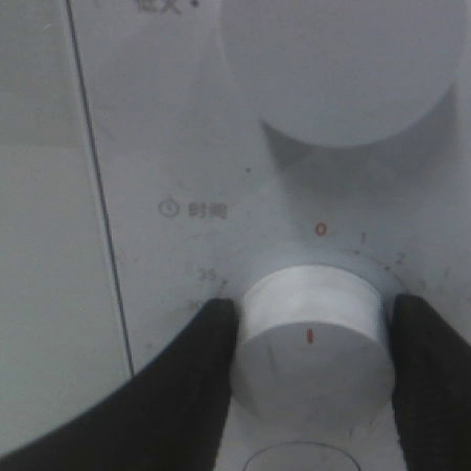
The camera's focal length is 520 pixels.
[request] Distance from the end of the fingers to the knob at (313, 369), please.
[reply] approx. 10 mm
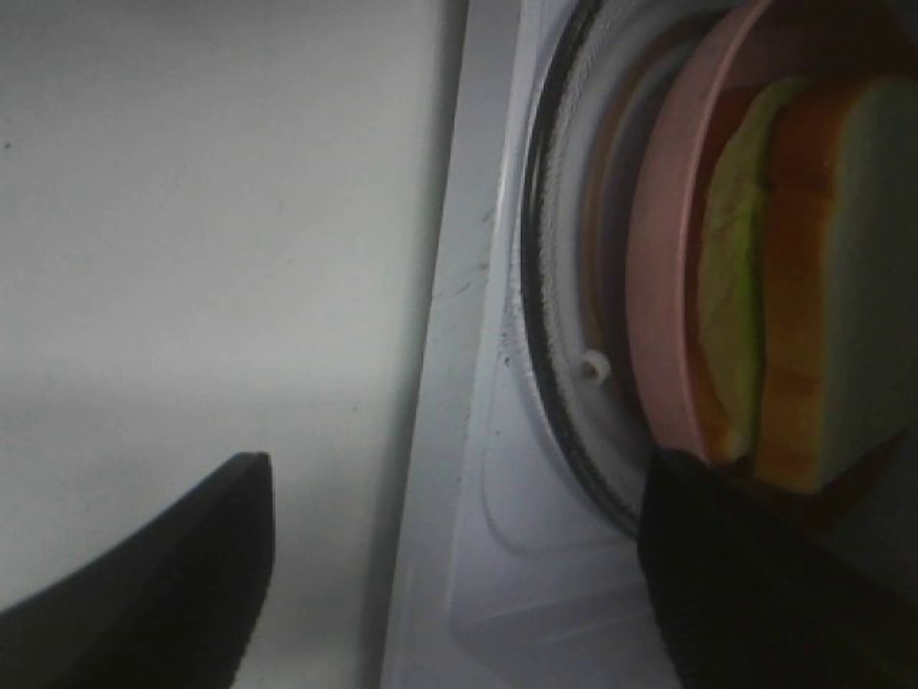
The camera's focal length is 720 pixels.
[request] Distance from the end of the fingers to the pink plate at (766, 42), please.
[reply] approx. 225 mm
